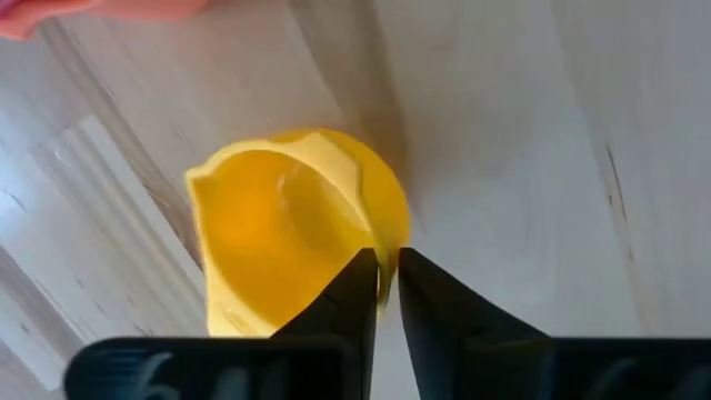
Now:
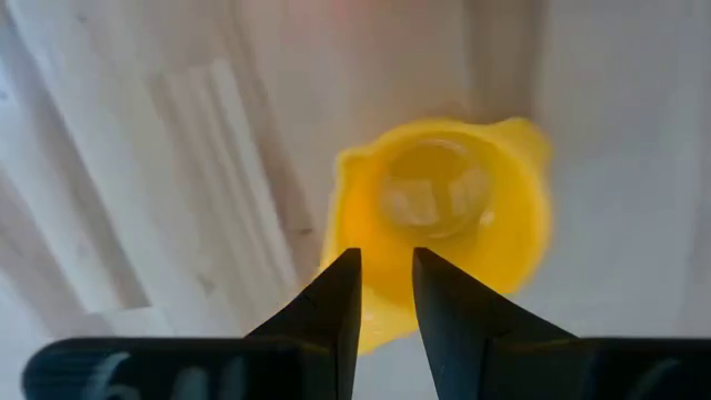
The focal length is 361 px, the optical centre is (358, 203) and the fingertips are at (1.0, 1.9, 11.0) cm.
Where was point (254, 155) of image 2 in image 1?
[148, 197]
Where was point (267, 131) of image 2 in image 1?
[151, 174]
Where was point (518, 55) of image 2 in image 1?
[362, 53]
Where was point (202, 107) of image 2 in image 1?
[87, 164]
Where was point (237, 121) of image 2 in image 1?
[121, 170]
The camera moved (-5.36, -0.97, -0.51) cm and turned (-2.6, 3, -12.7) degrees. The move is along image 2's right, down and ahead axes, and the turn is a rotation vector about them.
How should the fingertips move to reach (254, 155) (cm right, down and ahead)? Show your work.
Match in image 1: (148, 197)
Lens distortion: small
With the camera's turn undone = (148, 197) rotated by (2.6, -3, 12.7) degrees = (130, 130)
Parallax in x = 130 - 254 = -124 px
Pixels from centre = 130 - 358 = -228 px
Depth = (focal length * move right - pixels from centre * move ahead) / parallax = (361 * (-5.36) - (-228) * (-0.51)) / (-124) = (-1934.96 - 116.28) / (-124) = -2051.24 / (-124) = 16.5 cm
Right of the camera = (x - centre x) * depth / focal length = (254 - 358) * 16.5 / 361 = -4.8 cm
Down from the camera = (y - centre y) * depth / focal length = (155 - 203) * 16.5 / 361 = -2.2 cm
Offset = (right, down, depth) - fingertips = (-4.8, -2.2, 16.5) - (1.0, 1.9, 11.0) = (-5.8, -4.1, 5.5) cm
If I closed now, would that point be between the fingertips? no
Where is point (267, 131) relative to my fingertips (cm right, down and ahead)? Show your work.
Match in image 1: (151, 174)
Lens distortion: small
With the camera's turn undone = (151, 174) rotated by (2.6, -3, 12.7) degrees = (137, 108)
Parallax in x = 137 - 267 = -130 px
Pixels from centre = 137 - 358 = -221 px
Depth = (focal length * move right - pixels from centre * move ahead) / parallax = (361 * (-5.36) - (-221) * (-0.51)) / (-130) = (-1934.96 - 112.71) / (-130) = -2047.67 / (-130) = 15.8 cm
Right of the camera = (x - centre x) * depth / focal length = (267 - 358) * 15.8 / 361 = -4.0 cm
Down from the camera = (y - centre y) * depth / focal length = (131 - 203) * 15.8 / 361 = -3.2 cm
Offset = (right, down, depth) - fingertips = (-4.0, -3.2, 15.8) - (1.0, 1.9, 11.0) = (-5.0, -5.1, 4.8) cm
If I closed now, would that point be between the fingertips? no
